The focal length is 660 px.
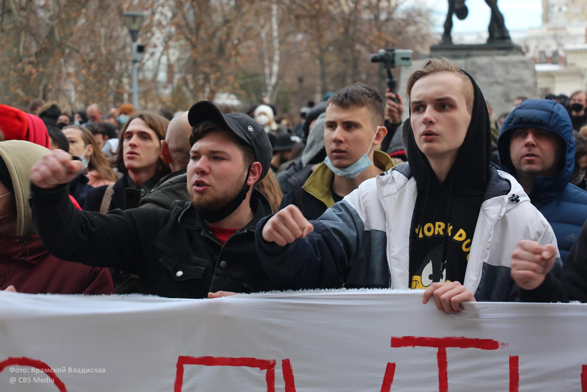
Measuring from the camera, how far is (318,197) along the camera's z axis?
398 cm

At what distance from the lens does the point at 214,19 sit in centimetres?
2534

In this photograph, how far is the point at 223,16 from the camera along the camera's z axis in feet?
76.3

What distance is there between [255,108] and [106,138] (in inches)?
170

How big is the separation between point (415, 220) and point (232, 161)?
0.81 meters

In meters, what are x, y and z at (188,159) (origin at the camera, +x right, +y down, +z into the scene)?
(-0.63, -0.22, 3.96)

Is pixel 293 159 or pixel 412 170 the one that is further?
pixel 293 159

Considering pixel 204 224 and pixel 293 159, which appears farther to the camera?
pixel 293 159

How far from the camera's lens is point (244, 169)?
2.86m

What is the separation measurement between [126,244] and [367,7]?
25.0 m

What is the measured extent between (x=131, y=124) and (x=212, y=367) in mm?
2649

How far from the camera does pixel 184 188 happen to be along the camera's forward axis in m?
3.55

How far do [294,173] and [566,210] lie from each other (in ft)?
7.58

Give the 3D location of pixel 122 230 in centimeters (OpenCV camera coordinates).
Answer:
(-67, 13, 261)

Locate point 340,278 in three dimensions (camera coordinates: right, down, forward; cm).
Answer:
(19, 32, 260)

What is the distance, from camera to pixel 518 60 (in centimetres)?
1066

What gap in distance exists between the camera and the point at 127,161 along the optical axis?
14.7 ft

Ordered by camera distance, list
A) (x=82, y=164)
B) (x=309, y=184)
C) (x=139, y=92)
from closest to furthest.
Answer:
(x=82, y=164) → (x=309, y=184) → (x=139, y=92)

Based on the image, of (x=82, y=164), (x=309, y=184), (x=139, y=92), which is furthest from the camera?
(x=139, y=92)

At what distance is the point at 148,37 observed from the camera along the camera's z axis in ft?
76.2

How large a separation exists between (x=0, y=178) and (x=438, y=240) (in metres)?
1.73

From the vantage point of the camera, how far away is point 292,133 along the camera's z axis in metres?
10.5

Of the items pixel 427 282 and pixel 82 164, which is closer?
pixel 82 164
